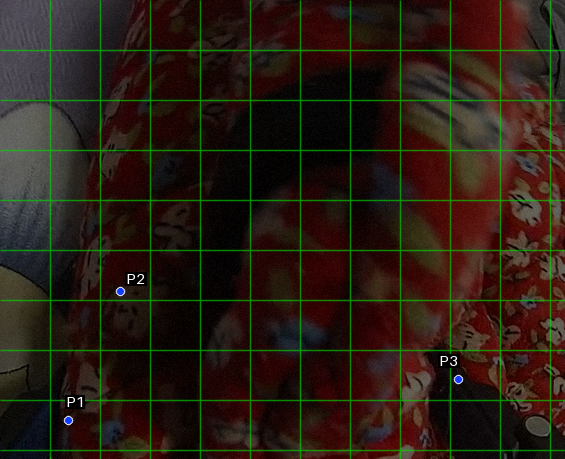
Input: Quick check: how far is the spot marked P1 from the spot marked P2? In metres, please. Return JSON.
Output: {"value_m": 0.034}
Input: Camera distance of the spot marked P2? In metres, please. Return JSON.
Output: {"value_m": 0.076}
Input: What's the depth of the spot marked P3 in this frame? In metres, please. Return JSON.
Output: {"value_m": 0.085}
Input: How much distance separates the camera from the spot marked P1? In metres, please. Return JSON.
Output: {"value_m": 0.070}
